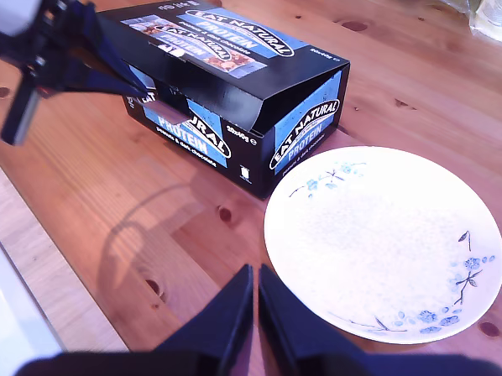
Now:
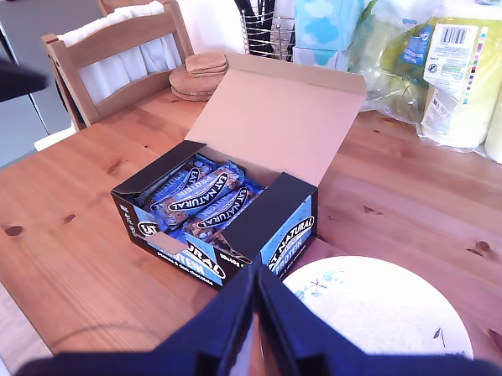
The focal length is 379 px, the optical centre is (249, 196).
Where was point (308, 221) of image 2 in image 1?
[332, 104]
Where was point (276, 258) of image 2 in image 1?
[291, 141]
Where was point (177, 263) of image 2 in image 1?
[178, 140]
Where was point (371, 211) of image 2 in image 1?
[403, 106]
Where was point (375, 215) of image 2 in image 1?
[408, 110]
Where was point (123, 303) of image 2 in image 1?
[117, 176]
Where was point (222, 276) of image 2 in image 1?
[228, 155]
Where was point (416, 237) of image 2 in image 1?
[452, 138]
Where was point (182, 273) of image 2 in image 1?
[183, 151]
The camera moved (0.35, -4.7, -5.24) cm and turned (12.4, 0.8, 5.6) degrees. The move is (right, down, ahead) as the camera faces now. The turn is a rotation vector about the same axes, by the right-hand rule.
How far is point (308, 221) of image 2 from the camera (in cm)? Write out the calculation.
Same point in image 1: (332, 104)
Lens distortion: small
Without the rotation = (332, 104) rotated by (-12.4, -0.8, -5.6) degrees = (319, 181)
Shift in y = 181 - 221 = -40 px
Pixels from centre = 181 - 196 = -15 px
Depth = (focal length * move down - pixels from centre * move ahead) / shift = (379 * (-4.7) - (-15) * (-5.24)) / (-40) = (-1781.3 - 78.6) / (-40) = -1859.9 / (-40) = 46.5 cm
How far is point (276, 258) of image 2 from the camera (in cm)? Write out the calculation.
Same point in image 1: (291, 141)
Lens distortion: small
Without the rotation = (291, 141) rotated by (-12.4, -0.8, -5.6) degrees = (284, 220)
Shift in y = 220 - 258 = -38 px
Pixels from centre = 220 - 196 = 24 px
Depth = (focal length * move down - pixels from centre * move ahead) / shift = (379 * (-4.7) - 24 * (-5.24)) / (-38) = (-1781.3 - (-125.76)) / (-38) = -1655.54 / (-38) = 43.6 cm
